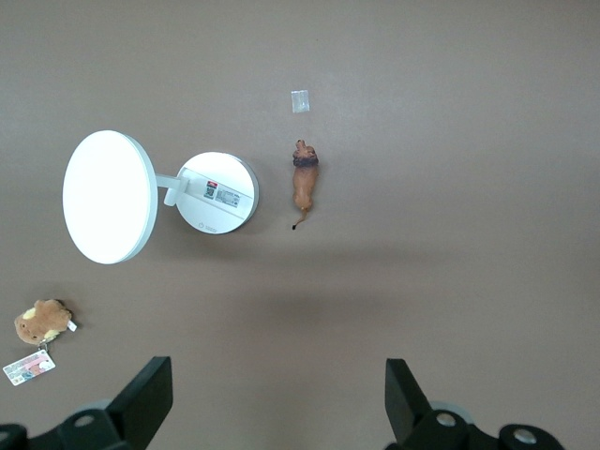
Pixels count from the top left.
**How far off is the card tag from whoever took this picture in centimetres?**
61.5

